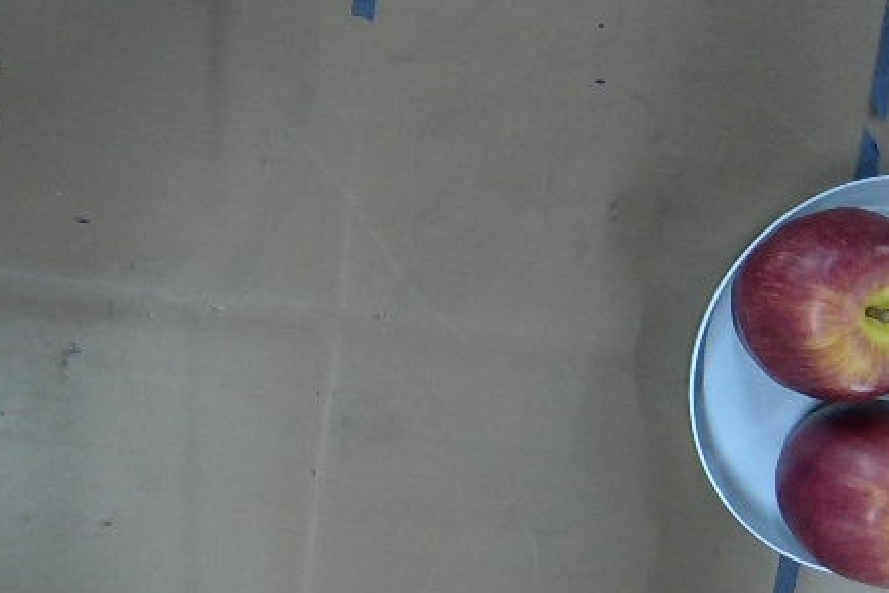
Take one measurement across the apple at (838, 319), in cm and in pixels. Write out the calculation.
True span ≈ 7.7 cm
Edge pixels: (838, 210), (838, 399)
Span in pixels = 399 - 210 = 189 px
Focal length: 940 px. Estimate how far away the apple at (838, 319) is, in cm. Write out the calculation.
Depth = focal length × true span / span in pixels = 940 × 7.7 / 189 = 38.3 cm
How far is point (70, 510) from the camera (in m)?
0.44
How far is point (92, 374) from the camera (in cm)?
43.5
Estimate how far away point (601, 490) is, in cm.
44.8
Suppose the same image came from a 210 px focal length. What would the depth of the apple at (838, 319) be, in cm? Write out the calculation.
Depth = focal length × true span / span in pixels = 210 × 7.7 / 189 = 8.6 cm
